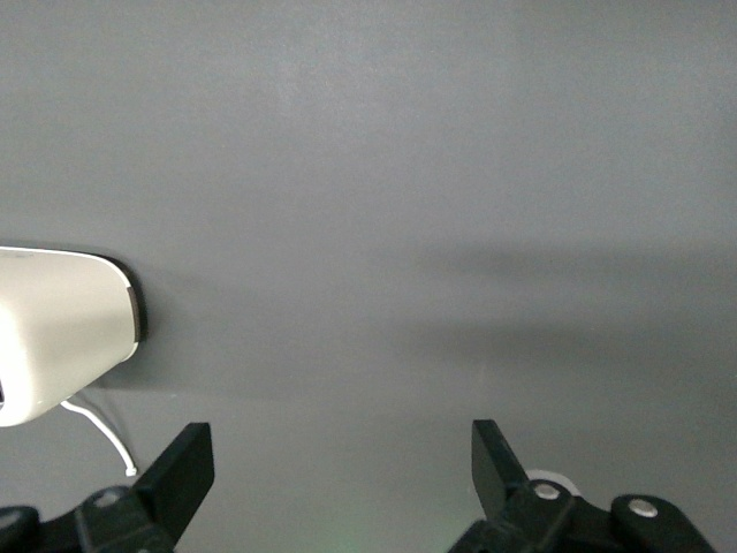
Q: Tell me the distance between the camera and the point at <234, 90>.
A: 44 cm
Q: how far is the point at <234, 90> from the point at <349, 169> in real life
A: 14 cm
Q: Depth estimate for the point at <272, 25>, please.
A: 42 cm
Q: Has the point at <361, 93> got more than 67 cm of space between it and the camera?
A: no
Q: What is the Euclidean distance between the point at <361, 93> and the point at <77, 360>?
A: 37 cm
